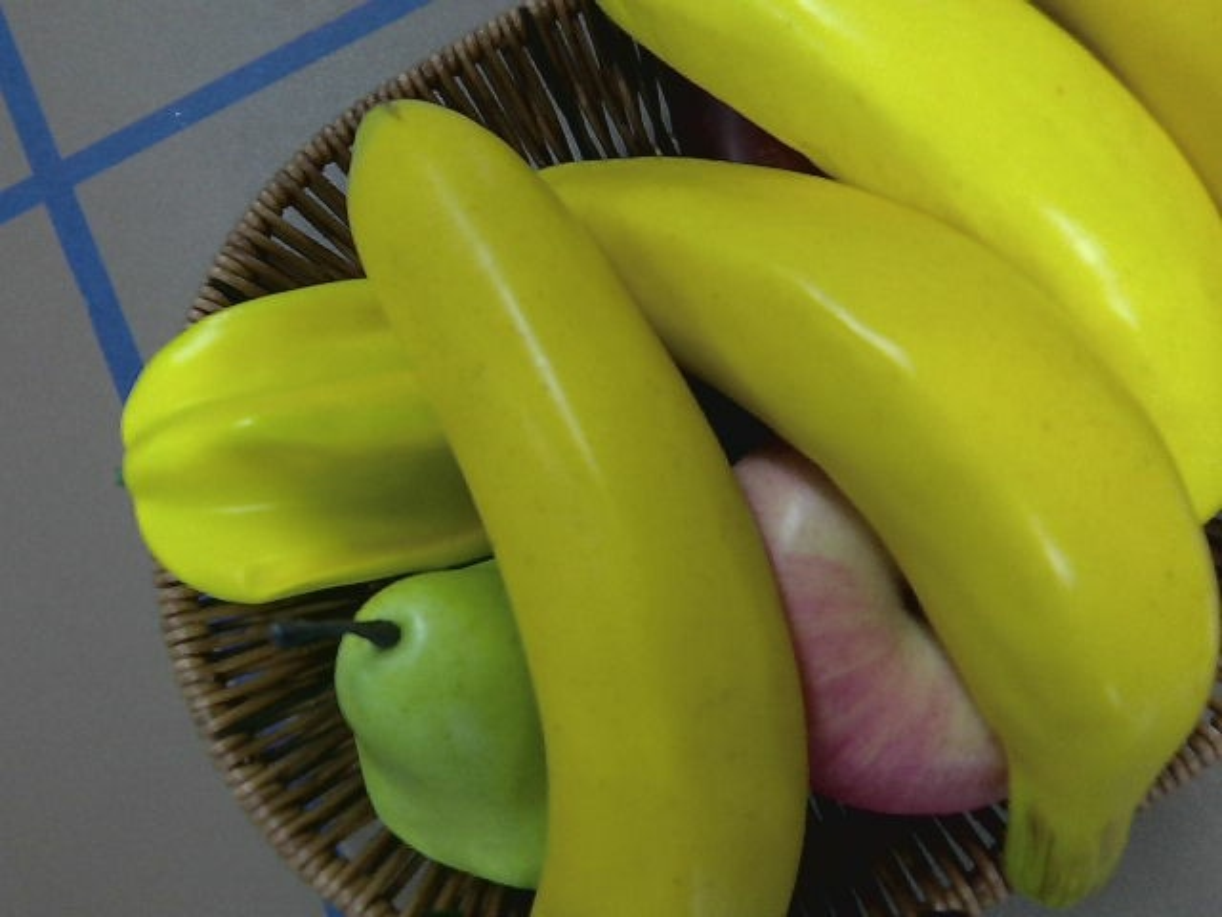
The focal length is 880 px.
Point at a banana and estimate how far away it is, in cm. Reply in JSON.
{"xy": [860, 323], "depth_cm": 12.1}
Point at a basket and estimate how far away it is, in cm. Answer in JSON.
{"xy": [548, 75], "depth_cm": 23.1}
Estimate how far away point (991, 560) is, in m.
0.12
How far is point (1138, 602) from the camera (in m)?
0.11
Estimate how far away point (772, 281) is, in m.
0.13
